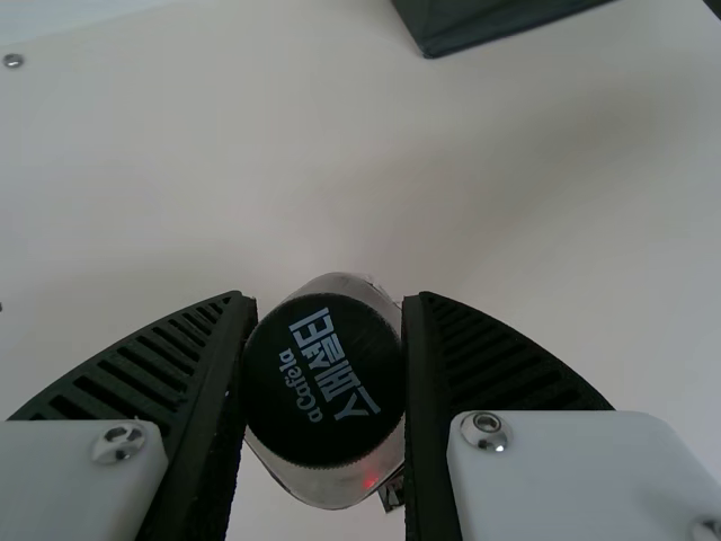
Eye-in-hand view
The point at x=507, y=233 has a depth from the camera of 13in.
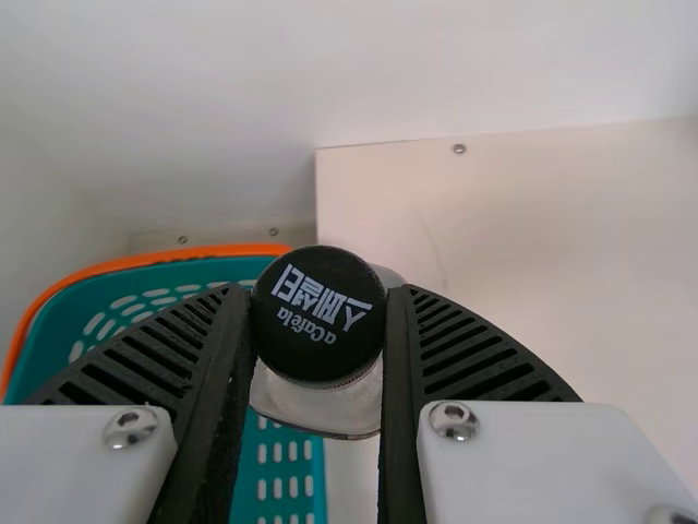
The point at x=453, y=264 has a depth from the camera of 17in.
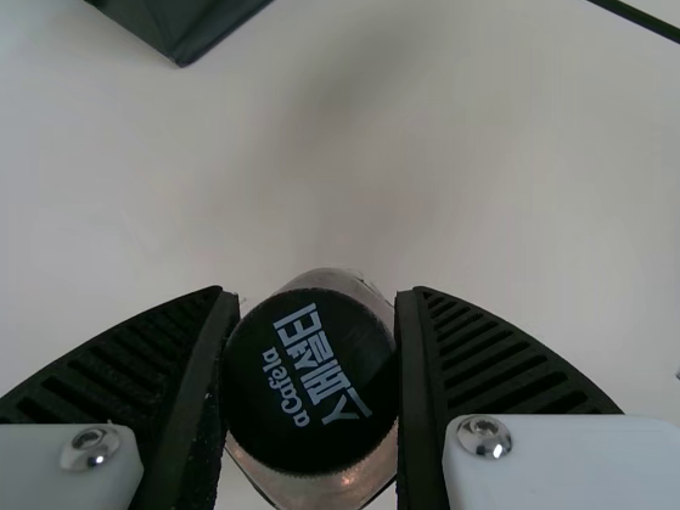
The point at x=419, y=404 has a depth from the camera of 3in.
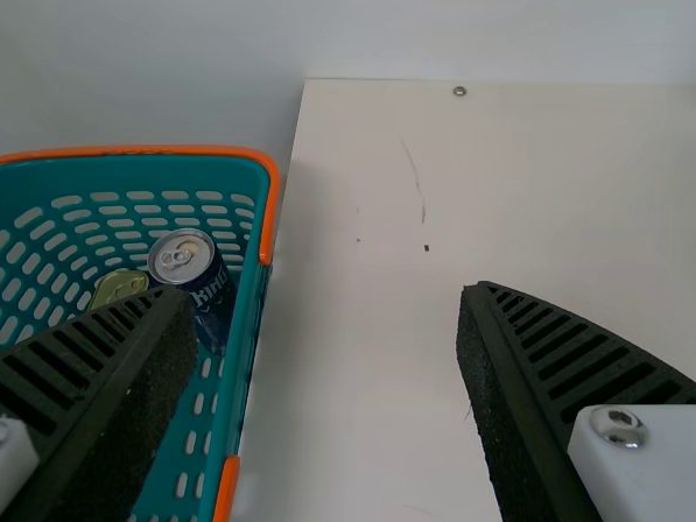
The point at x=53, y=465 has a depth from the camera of 3in.
